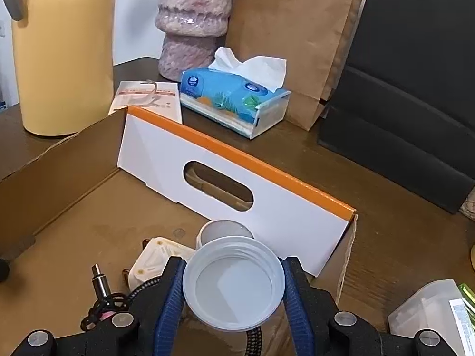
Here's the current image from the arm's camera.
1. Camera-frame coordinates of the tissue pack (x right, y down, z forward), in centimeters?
(0.1, -11.0, 36.4)
